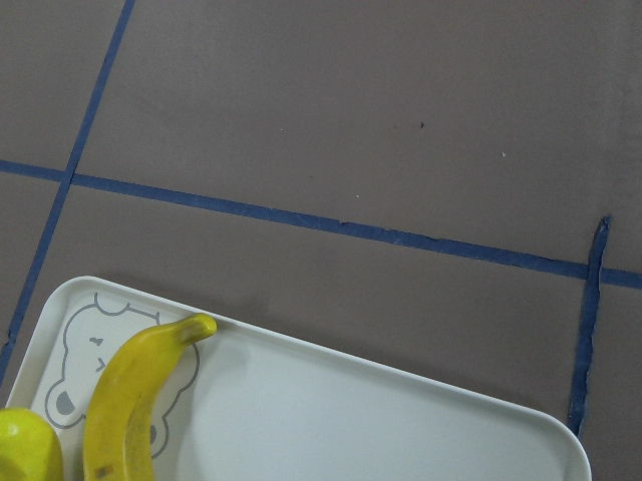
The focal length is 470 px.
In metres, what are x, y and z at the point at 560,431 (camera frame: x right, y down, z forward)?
(0.139, 0.110, 0.270)

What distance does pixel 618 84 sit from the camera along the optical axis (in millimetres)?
319

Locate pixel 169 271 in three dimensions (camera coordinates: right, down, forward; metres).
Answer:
(-0.116, 0.021, 0.353)

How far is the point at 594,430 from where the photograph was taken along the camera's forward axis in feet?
0.903

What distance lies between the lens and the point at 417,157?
0.335 m

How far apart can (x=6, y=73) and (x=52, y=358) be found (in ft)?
0.898

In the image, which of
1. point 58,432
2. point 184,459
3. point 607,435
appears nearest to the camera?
point 607,435

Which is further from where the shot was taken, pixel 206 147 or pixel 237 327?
pixel 206 147

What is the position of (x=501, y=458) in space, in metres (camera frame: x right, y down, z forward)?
(0.108, 0.129, 0.279)

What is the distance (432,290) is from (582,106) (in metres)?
0.164

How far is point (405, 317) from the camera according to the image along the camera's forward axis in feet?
1.022

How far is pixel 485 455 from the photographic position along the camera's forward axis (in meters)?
0.281

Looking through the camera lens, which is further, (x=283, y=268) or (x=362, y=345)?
(x=283, y=268)

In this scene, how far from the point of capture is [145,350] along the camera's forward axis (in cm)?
30.4

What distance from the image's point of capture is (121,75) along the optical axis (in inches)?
15.95

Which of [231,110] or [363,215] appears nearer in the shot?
[363,215]

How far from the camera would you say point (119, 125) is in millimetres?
393

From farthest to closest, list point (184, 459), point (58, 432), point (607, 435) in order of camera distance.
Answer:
point (58, 432) → point (184, 459) → point (607, 435)

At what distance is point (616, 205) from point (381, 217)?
0.497ft

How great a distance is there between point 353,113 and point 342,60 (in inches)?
1.86

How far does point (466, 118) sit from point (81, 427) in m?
0.357

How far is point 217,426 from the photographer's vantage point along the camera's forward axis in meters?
0.318

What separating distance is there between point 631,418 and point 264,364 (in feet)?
0.748
